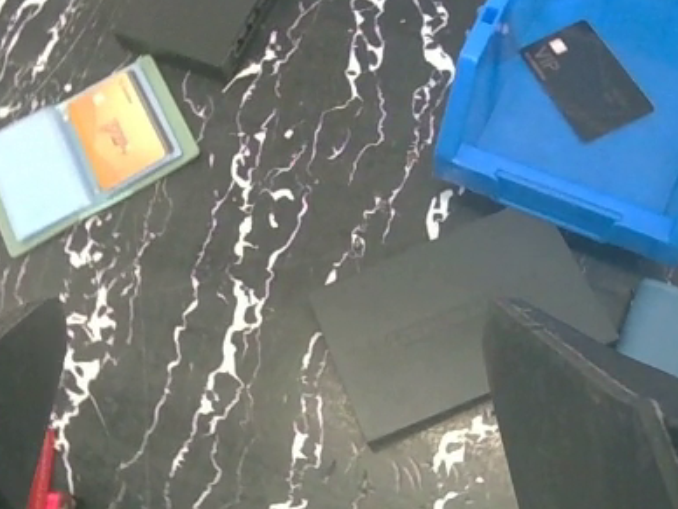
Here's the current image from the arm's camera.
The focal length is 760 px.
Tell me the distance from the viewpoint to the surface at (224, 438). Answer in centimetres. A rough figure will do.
48 centimetres
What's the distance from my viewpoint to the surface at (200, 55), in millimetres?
549 millimetres
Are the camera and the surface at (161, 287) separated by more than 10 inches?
Yes
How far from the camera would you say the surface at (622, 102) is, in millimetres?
520 millimetres
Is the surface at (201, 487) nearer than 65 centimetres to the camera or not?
Yes
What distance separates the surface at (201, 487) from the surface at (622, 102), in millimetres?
373 millimetres
